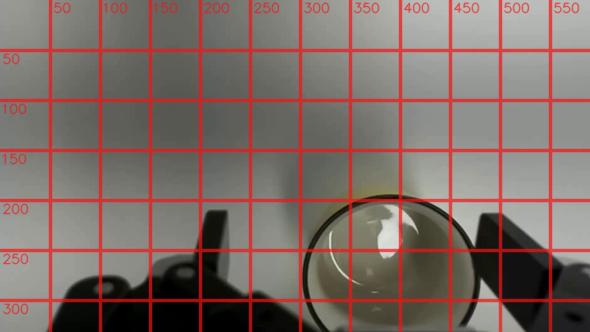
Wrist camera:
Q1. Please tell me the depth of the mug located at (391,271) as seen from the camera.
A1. 323 millimetres

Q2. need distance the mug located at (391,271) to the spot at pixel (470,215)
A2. 67 millimetres

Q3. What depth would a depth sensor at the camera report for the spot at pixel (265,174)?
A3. 332 millimetres

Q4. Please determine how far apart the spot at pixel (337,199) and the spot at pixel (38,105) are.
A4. 233 millimetres

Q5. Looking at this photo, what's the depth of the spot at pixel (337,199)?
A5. 324 millimetres

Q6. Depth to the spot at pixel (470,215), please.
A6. 327 millimetres

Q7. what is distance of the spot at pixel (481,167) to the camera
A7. 322 millimetres

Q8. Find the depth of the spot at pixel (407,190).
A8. 327 millimetres

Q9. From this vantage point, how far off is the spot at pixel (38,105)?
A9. 336 millimetres

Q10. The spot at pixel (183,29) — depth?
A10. 323 millimetres

